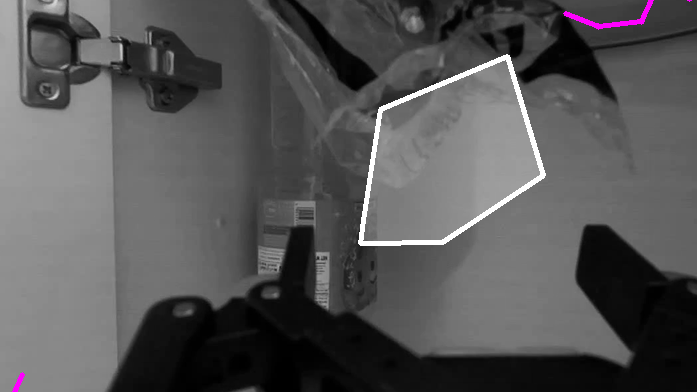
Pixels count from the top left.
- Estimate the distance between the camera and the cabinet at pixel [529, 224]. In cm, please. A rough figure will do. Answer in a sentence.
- The camera is separated from the cabinet at pixel [529, 224] by 44 centimeters.
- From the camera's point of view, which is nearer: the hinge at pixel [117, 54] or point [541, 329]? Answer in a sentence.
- Measured from the camera, the closer of the hinge at pixel [117, 54] and point [541, 329] is the hinge at pixel [117, 54].
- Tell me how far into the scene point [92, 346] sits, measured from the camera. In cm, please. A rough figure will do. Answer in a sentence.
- Seen from the camera, point [92, 346] lies at a depth of 27 centimeters.
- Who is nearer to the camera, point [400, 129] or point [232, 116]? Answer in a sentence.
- Comparing point [400, 129] with point [232, 116], the nearer to the camera is point [400, 129].
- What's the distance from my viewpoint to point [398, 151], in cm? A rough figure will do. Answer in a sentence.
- The z-distance from the camera to point [398, 151] is 19 centimeters.
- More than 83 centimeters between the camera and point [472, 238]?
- No
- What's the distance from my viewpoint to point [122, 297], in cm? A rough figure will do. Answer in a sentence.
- From the viewpoint of this photo, point [122, 297] is 29 centimeters away.
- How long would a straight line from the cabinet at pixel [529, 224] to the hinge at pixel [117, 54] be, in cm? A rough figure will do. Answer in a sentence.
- The real-world distance between the cabinet at pixel [529, 224] and the hinge at pixel [117, 54] is approximately 35 centimeters.
